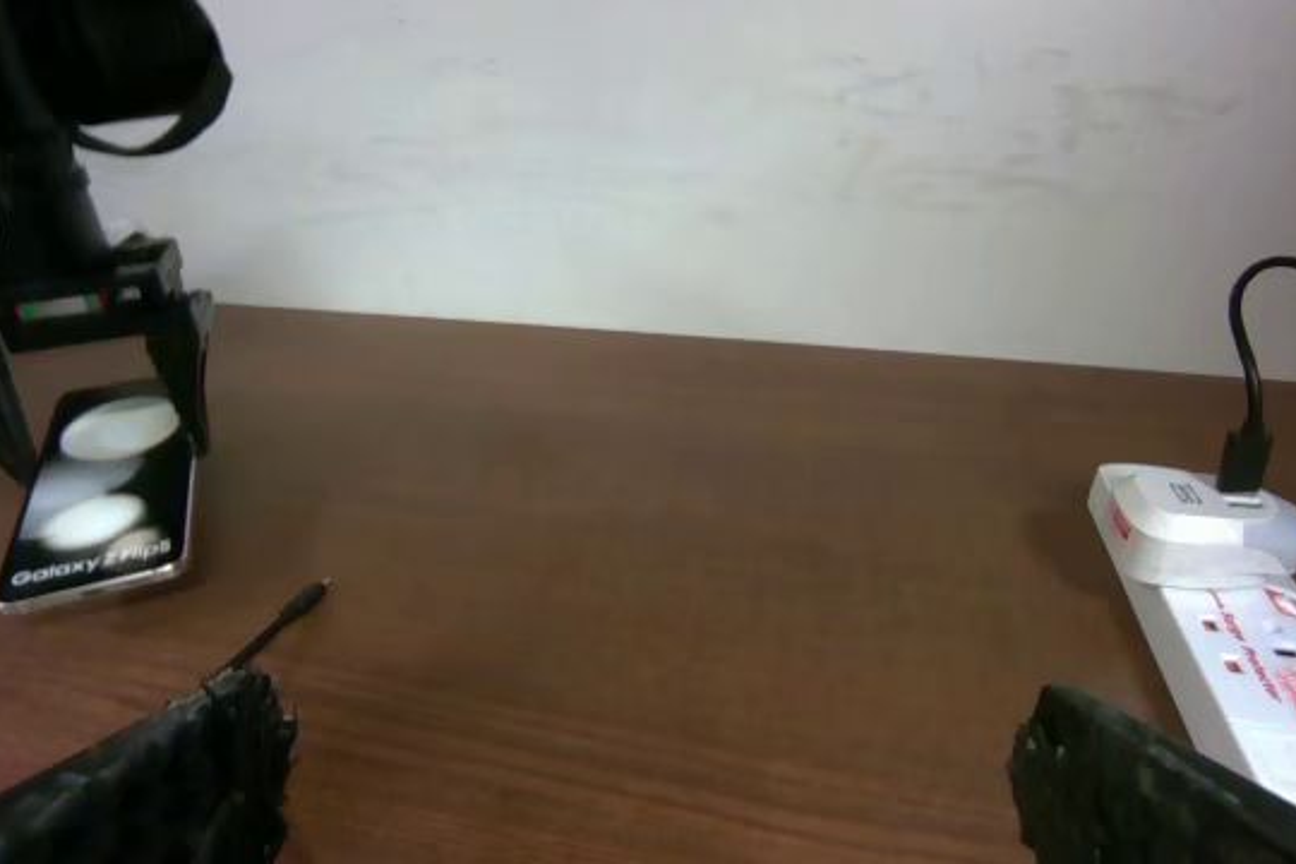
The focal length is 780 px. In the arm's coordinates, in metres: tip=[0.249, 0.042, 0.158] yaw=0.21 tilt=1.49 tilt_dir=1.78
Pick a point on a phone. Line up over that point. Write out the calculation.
Phone: at (104, 524)
Spot straight below the gripper: below the picture
Error right in the picture ≈ -0.254 m
Error up in the picture ≈ 0.215 m
Picture right, in the arm's axes = (cos(yaw), sin(yaw)) = (cos(0.21), sin(0.21)) = (0.978, 0.208)
Picture up, in the arm's axes = (-sin(yaw), cos(yaw)) = (-0.208, 0.978)
Move = error right · picture right + error up · picture up = -0.254 · (0.978, 0.208) + 0.215 · (-0.208, 0.978) = (-0.293, 0.157) m
New position = tip + move = (0.249, 0.042) + (-0.293, 0.157) = (-0.044, 0.199) m
Length of the move = √((-0.293)² + 0.157²) = 0.332 m
Lined up before moving (within 0.02 m)? 0.332 ≥ 0.02, so no
